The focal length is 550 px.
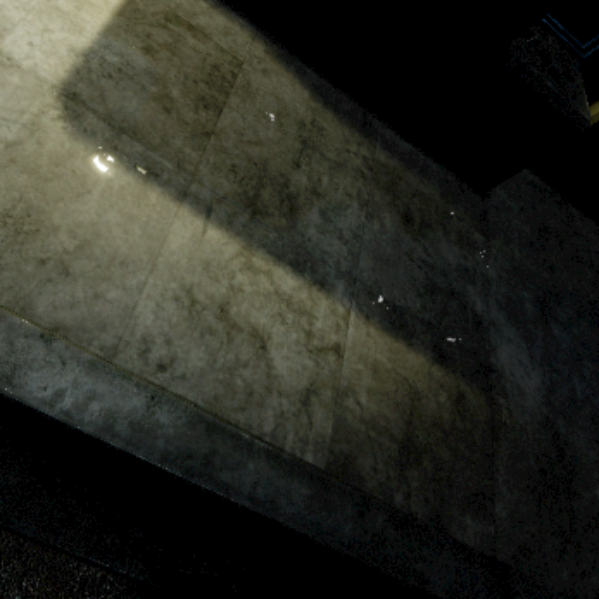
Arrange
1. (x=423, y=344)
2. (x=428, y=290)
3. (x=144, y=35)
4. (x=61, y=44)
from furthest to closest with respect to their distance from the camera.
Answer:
(x=428, y=290)
(x=423, y=344)
(x=144, y=35)
(x=61, y=44)

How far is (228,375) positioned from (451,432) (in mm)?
1605

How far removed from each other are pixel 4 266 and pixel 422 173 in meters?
3.47

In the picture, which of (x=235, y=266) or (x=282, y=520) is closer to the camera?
(x=282, y=520)

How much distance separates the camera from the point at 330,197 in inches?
152

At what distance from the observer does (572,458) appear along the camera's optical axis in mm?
4344

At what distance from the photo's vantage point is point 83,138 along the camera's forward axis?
9.11ft

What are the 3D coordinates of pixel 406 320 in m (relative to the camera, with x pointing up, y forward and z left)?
(-0.13, 3.83, -0.69)

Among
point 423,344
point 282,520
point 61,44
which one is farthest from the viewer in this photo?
point 423,344

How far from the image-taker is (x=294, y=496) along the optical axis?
108 inches

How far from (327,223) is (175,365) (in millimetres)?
1578

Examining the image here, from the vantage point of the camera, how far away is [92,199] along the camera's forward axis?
2672 millimetres

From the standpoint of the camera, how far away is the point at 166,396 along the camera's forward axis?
8.23ft

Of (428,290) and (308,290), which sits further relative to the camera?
(428,290)

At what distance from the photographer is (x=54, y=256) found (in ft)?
7.99

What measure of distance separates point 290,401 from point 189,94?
2003 mm

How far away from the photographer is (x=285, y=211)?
352 cm

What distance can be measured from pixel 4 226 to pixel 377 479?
2.31 metres

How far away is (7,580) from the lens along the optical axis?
2.10 metres

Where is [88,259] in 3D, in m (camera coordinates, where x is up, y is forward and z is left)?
(0.19, 2.54, 1.02)

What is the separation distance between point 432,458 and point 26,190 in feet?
8.89

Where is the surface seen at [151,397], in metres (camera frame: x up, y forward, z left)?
(-0.44, 2.46, 0.68)

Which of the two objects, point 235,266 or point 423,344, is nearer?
point 235,266
